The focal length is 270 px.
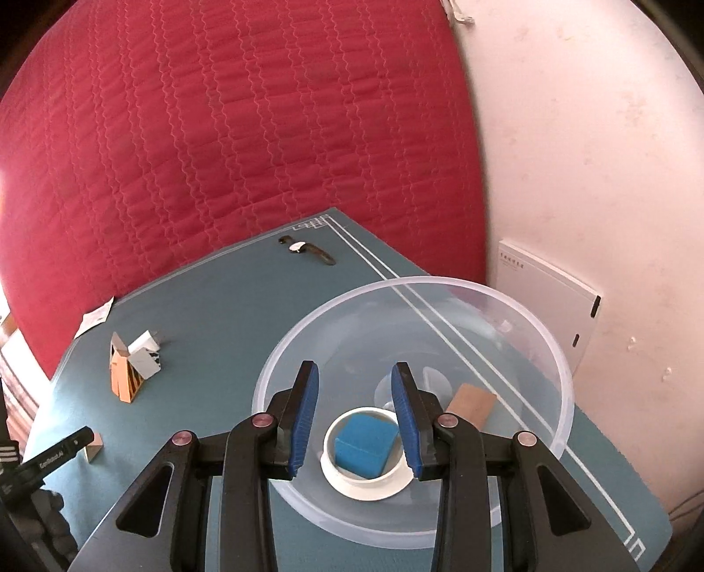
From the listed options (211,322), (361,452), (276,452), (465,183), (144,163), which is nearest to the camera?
(276,452)

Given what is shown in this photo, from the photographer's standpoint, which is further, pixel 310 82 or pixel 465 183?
pixel 465 183

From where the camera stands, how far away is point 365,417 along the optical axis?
0.152m

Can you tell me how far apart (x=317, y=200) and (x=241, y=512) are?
62.8 cm

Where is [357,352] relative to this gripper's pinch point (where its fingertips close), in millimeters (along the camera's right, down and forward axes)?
(3, 13, 110)

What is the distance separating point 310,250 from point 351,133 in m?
0.344

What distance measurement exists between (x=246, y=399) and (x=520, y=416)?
0.731 ft

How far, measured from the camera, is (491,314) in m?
0.219

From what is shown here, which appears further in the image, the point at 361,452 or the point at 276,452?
the point at 361,452

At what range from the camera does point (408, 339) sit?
241mm

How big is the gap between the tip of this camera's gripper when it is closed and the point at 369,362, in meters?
0.102

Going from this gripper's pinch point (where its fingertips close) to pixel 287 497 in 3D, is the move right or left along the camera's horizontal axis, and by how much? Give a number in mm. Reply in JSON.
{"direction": "left", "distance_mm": 36}

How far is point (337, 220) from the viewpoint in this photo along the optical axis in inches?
21.47

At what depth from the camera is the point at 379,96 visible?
20.47 inches

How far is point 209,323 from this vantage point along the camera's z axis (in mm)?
333

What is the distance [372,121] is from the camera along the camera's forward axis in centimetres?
54.8

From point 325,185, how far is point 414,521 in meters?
0.626

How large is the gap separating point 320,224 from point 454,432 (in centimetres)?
52.9

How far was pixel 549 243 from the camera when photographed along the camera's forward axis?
1.942 feet

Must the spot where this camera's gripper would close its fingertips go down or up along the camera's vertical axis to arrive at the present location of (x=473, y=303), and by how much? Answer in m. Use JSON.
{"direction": "up", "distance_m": 0.031}

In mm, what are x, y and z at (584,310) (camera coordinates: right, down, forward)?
(608, 36, 519)

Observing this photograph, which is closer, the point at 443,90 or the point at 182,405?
the point at 182,405

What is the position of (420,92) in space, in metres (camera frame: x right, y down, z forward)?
(0.174, -0.529, 0.538)

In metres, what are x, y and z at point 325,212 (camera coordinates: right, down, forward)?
(-0.062, -0.195, 0.603)

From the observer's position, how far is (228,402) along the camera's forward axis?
21.7 cm

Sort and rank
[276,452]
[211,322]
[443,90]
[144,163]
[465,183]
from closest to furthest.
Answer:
[276,452]
[211,322]
[144,163]
[443,90]
[465,183]
